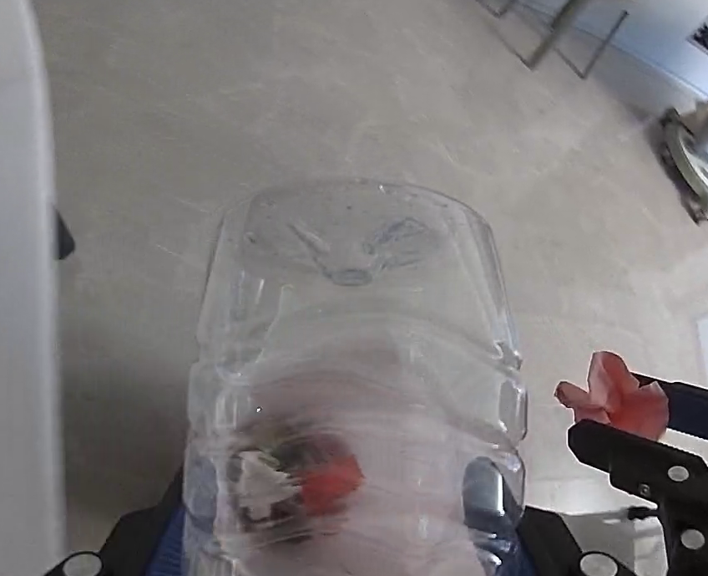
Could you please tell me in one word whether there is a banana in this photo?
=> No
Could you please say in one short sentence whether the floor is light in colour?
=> Yes, the floor is a light greyish colour.
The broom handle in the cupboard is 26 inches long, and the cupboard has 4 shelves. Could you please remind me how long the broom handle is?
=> 26 inches
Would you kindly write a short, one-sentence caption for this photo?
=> A clear plastic container is held up close to the camera, above a pale floor, while a black gripper at the right holds something pink and crumpled.
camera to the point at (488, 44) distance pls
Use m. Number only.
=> 1.62
